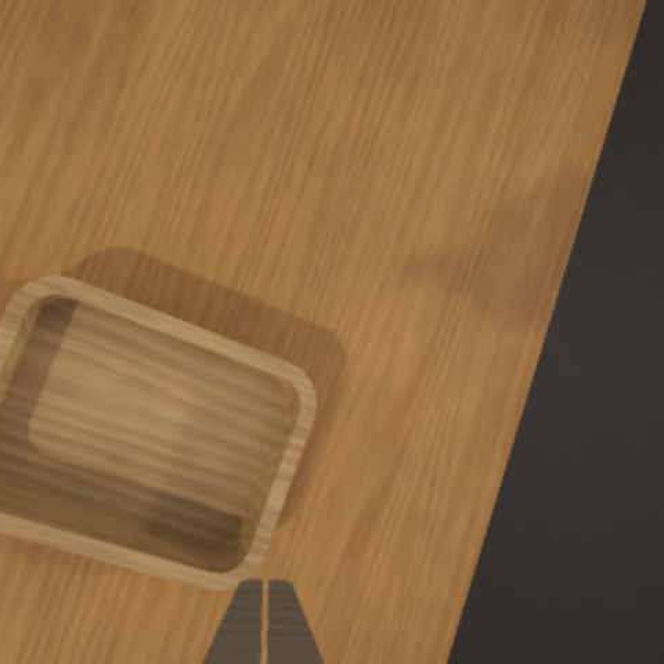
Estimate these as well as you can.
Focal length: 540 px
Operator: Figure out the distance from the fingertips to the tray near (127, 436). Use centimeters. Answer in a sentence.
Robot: From the end effector fingertips to the tray near (127, 436) it is 15 cm.
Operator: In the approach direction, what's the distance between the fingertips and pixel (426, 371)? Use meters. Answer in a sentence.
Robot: Moving straight along its axis, the tool tip reaches the level of pixel (426, 371) after 0.18 m.
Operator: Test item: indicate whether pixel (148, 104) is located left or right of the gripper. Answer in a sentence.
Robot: To reach pixel (148, 104), the hand has to go left.
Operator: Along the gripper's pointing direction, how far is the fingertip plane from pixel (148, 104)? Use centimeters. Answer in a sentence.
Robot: Measured along the approach axis, the fingertips are short of pixel (148, 104) by 19 cm.
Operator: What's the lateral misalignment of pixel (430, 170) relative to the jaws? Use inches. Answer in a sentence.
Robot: Taken left-right from the claw, pixel (430, 170) is located 4 in to the right.
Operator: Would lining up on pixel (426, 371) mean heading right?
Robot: Yes.
